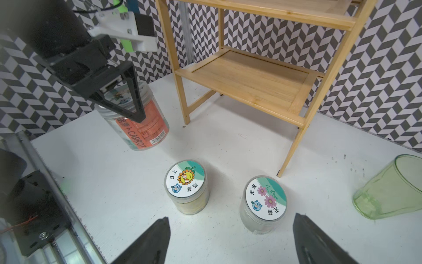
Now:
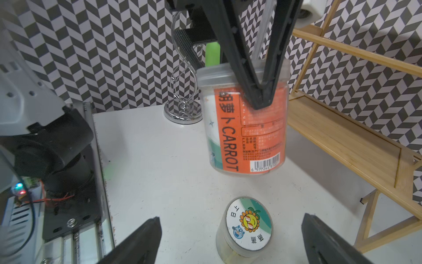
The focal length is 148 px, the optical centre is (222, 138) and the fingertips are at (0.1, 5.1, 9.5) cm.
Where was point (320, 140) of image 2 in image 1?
[232, 91]
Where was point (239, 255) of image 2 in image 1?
[182, 203]
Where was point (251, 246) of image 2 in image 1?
[187, 193]
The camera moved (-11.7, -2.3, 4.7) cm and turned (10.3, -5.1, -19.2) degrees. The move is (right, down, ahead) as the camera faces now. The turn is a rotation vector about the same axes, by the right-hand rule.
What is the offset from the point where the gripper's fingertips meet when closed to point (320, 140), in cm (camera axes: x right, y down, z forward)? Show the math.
Match in image 1: (232, 91)
Lens distortion: small
With the camera's turn undone = (232, 91) rotated by (-10.3, 5.1, 19.2) degrees = (255, 126)
Shift in x = 255 - 320 = -65 px
Pixels from centre = 255 - 222 = 33 px
Depth = (focal length * move right - pixels from centre * move ahead) / shift = (148 * (-11.7) - 33 * 4.7) / (-65) = (-1731.6 - 155.1) / (-65) = -1886.7 / (-65) = 29.0 cm
Right of the camera = (x - centre x) * depth / focal length = (320 - 222) * 29.0 / 148 = 19.2 cm
Down from the camera = (y - centre y) * depth / focal length = (140 - 138) * 29.0 / 148 = 0.4 cm
Offset = (right, down, depth) - fingertips = (19.2, 0.4, 29.0) - (0.1, 5.1, 9.5) = (19.1, -4.7, 19.5) cm
If I closed now, would that point be between the fingertips? no
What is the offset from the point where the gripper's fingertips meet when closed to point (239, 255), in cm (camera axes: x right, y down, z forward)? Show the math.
Match in image 1: (182, 203)
Lens distortion: small
With the camera's turn undone = (182, 203) rotated by (-10.3, 5.1, 19.2) degrees = (168, 218)
Shift in x = 168 - 239 = -71 px
Pixels from centre = 168 - 222 = -54 px
Depth = (focal length * move right - pixels from centre * move ahead) / shift = (148 * (-11.7) - (-54) * 4.7) / (-71) = (-1731.6 - (-253.8)) / (-71) = -1477.8 / (-71) = 20.8 cm
Right of the camera ~ 2.3 cm
Down from the camera ~ 15.4 cm
Offset = (right, down, depth) - fingertips = (2.3, 15.4, 20.8) - (0.1, 5.1, 9.5) = (2.2, 10.3, 11.3) cm
If I closed now, would that point be between the fingertips? no
